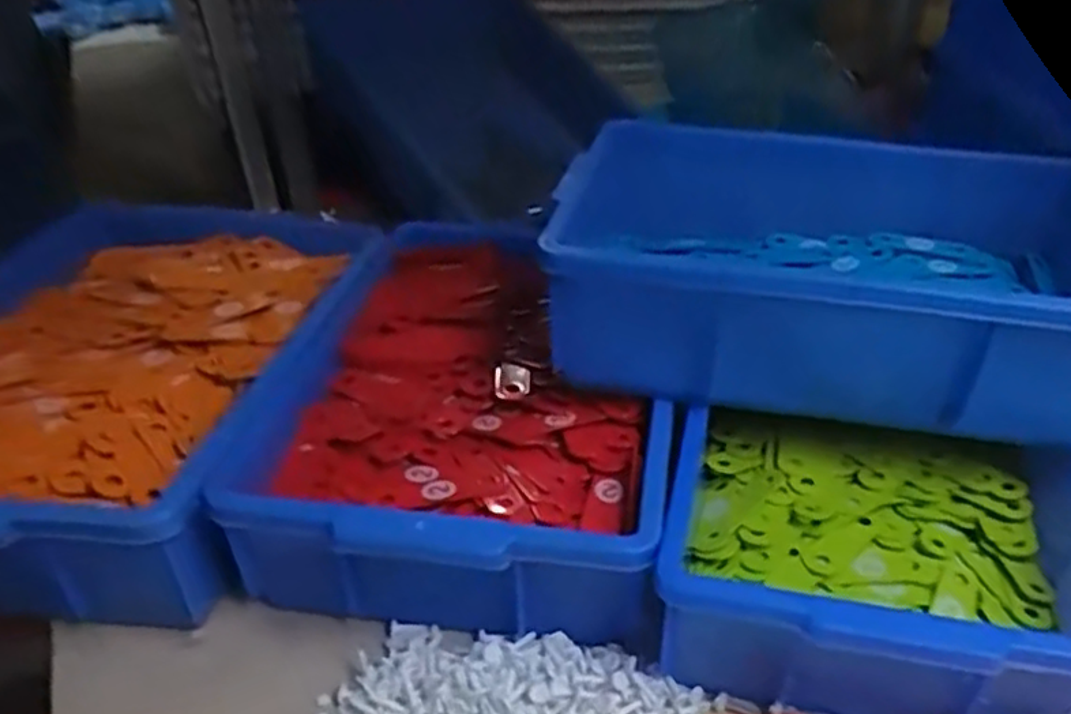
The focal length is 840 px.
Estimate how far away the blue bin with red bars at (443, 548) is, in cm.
58.3
